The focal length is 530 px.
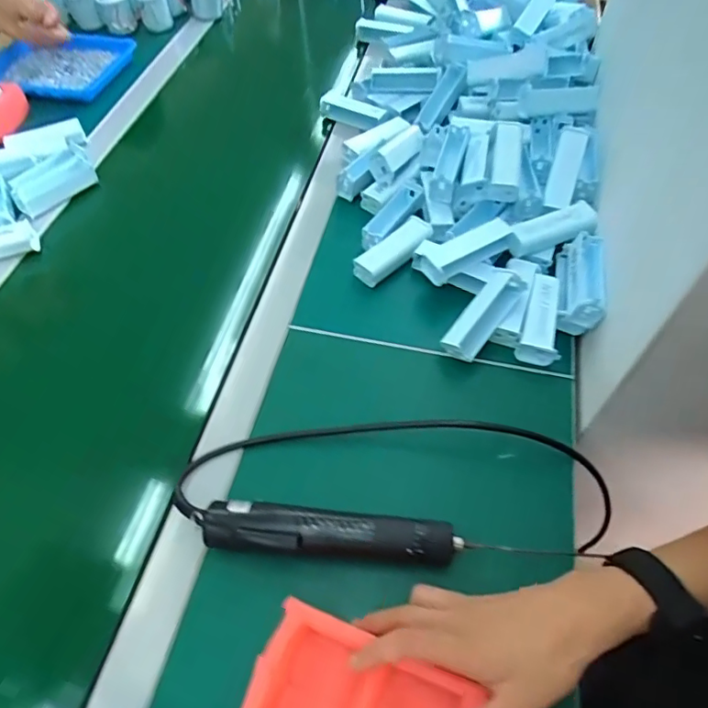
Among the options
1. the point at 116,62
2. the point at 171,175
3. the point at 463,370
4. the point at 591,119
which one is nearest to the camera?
the point at 463,370

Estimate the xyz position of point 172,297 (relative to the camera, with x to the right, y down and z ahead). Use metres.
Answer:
(-0.422, -0.131, 1.238)

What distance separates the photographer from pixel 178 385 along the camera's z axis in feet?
4.212

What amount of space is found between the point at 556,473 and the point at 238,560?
29.0cm

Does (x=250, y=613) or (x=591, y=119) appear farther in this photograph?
(x=591, y=119)

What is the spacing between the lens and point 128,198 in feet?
3.817

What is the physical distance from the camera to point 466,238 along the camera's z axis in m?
0.589

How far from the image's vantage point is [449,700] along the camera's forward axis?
0.353 m

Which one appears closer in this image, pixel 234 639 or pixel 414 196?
pixel 234 639

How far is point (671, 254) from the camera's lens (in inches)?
18.57

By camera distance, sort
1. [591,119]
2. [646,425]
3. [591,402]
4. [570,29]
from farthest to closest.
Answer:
[570,29], [591,119], [591,402], [646,425]

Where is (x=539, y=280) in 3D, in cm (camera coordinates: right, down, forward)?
(19.8, -7.9, 56.6)

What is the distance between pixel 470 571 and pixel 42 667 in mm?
645

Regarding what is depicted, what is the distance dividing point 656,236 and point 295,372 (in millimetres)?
363

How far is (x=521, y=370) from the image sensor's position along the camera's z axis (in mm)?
538

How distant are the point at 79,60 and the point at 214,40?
27.8 centimetres

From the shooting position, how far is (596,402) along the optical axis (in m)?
0.612

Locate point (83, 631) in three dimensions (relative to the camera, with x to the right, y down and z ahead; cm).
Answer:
(-38.4, 39.4, 75.6)

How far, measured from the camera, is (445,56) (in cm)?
76.7

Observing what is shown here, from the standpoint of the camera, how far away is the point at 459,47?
75.1 centimetres

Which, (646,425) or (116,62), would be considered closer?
(646,425)

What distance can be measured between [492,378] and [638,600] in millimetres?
247

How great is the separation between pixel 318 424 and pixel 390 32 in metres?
0.726
